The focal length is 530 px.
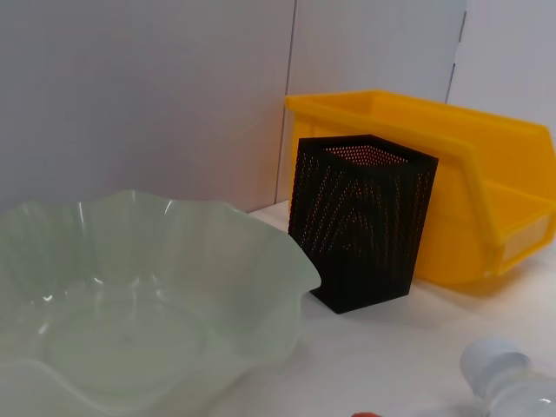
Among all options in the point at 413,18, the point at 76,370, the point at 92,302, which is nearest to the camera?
the point at 76,370

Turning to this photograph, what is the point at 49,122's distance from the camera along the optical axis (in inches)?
13.72

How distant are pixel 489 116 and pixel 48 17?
37.7cm

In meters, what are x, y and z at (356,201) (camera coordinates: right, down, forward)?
(0.055, -0.007, 0.344)

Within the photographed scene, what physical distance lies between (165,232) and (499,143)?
1.014 ft

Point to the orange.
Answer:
(366, 414)

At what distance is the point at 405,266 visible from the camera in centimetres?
39.4

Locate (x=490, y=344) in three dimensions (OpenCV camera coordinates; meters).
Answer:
(0.112, 0.068, 0.273)

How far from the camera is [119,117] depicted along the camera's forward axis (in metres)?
0.39

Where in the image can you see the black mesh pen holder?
(360, 221)

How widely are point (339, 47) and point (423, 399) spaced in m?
0.38

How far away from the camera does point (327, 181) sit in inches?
14.29

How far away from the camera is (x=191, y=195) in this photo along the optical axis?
464 mm

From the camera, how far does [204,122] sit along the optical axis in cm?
45.0

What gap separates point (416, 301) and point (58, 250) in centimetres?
25.9

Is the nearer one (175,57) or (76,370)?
(76,370)

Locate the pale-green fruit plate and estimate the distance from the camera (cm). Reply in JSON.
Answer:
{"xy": [261, 261], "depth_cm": 35.1}

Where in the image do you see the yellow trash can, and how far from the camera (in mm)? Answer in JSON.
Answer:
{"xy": [469, 174], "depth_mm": 373}

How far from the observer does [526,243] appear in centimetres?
43.4

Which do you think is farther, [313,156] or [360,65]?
[360,65]

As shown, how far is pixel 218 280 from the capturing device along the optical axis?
1.209ft
